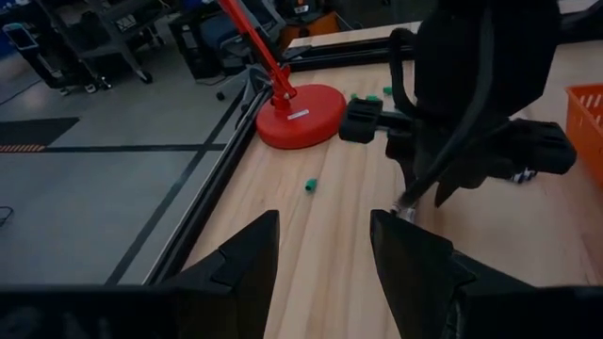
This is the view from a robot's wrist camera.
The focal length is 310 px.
| the spot at pixel (187, 52) → the spot at pixel (280, 259) length (m) | 2.99 |
| the spot at pixel (550, 19) → the spot at pixel (157, 126) length (m) | 2.66 |
| the spot at pixel (145, 137) → the spot at pixel (34, 66) length (m) | 2.14 |
| the spot at pixel (280, 259) z-depth (m) | 0.32 |
| depth at the spot at pixel (550, 19) (m) | 0.14 |
| depth at the spot at pixel (145, 137) (m) | 2.36 |
| camera range to the spot at pixel (282, 279) (m) | 0.30 |
| farther from viewpoint the spot at pixel (157, 126) vs the spot at pixel (187, 52) | spot at pixel (187, 52) |
